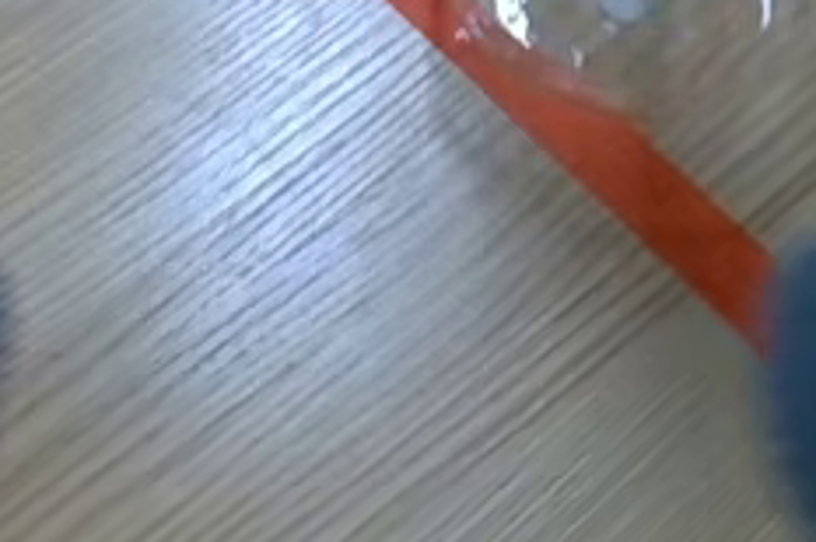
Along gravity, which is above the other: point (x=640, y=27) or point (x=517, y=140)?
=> point (x=640, y=27)
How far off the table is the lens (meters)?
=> 0.273 m
